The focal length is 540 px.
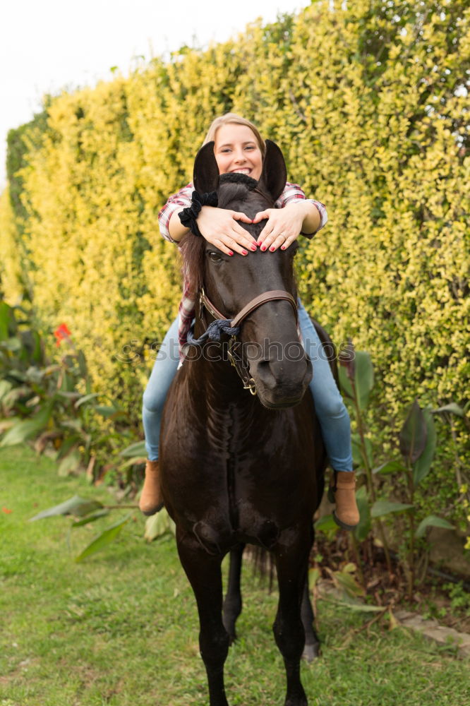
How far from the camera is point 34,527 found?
5020mm

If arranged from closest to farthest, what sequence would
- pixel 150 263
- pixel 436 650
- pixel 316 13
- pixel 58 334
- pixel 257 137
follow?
1. pixel 257 137
2. pixel 436 650
3. pixel 316 13
4. pixel 150 263
5. pixel 58 334

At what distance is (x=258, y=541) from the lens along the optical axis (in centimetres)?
226

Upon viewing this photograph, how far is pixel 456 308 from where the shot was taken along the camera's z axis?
3055mm

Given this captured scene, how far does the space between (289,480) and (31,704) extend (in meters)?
1.89

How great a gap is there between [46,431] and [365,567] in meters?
4.72

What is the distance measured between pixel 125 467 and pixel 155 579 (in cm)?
116

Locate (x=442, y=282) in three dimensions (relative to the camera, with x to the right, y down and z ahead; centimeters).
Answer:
(120, -41, 312)

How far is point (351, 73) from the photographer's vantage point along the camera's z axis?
136 inches

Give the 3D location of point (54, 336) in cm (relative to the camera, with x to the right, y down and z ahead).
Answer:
(-267, -25, 796)

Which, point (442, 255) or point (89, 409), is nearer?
point (442, 255)

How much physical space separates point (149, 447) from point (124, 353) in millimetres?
3083

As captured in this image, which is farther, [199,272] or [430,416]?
[430,416]

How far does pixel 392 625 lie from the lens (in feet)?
10.6

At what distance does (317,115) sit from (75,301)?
171 inches

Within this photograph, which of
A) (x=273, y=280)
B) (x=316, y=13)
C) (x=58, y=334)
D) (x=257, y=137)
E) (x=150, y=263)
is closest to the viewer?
(x=273, y=280)

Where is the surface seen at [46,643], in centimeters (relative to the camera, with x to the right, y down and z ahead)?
(-115, 177, 328)

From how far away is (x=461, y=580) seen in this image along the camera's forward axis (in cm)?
340

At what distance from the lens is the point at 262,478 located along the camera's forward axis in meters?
2.11

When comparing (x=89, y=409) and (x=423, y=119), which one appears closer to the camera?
(x=423, y=119)

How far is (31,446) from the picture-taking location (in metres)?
7.69

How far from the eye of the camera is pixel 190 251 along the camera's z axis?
5.94ft

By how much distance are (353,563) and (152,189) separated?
3.83 meters
